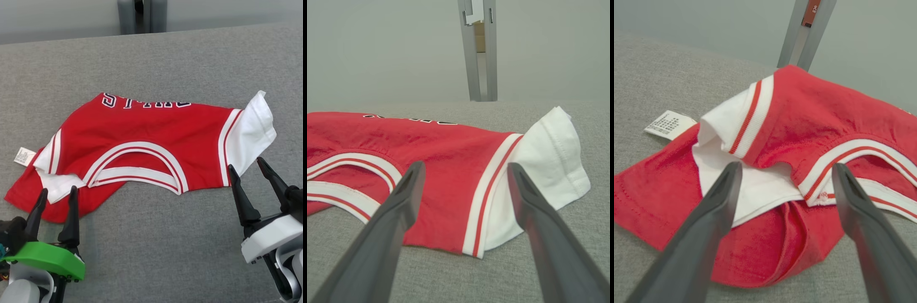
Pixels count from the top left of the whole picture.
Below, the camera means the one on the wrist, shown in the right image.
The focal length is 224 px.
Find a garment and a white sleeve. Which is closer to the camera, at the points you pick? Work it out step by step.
Garment: pixel (852, 138), depth ≈ 18.9 cm
White sleeve: pixel (756, 183), depth ≈ 15.3 cm
Comparison: 15.3 < 18.9
Closer: white sleeve
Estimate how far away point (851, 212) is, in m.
0.08
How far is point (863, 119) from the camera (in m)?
0.20
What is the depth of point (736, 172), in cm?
9.5
